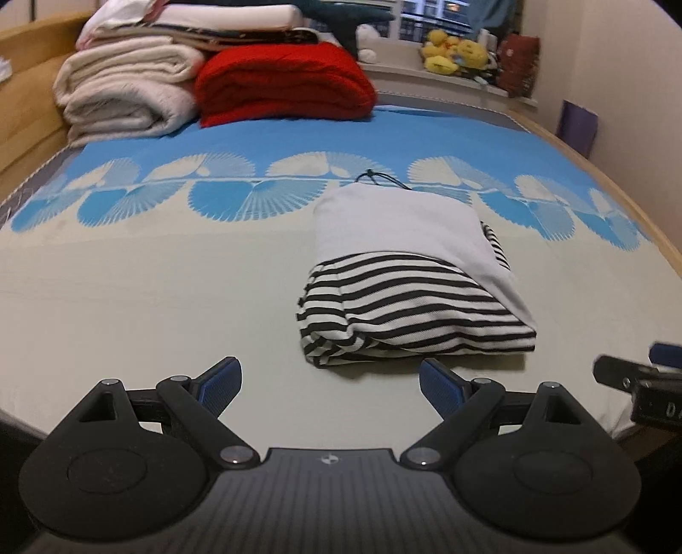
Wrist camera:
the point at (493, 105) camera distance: 129.1 cm
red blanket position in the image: (281, 81)
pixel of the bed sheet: (149, 298)
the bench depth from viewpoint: Not visible
